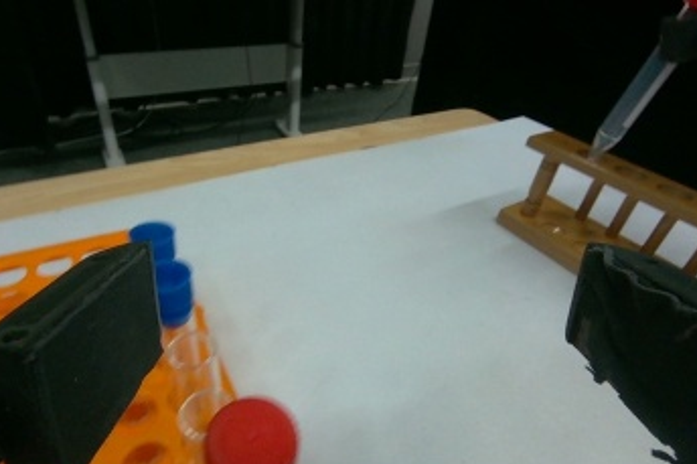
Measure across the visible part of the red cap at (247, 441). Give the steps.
Physical span ≈ 2.0 cm
Opposite edges: (205, 441), (296, 441)
Span in the image = 296 - 205 = 91 px
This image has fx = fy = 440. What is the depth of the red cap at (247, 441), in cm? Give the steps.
Distance from the camera = focal length · physical span / span in the image = 440 · 2.0 / 91 = 9.7 cm
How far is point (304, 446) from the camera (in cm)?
22.3
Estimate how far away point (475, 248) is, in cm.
37.1
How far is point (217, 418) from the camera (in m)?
0.098
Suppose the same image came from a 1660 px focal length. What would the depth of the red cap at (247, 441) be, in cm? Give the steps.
Distance from the camera = focal length · physical span / span in the image = 1660 · 2.0 / 91 = 36.5 cm
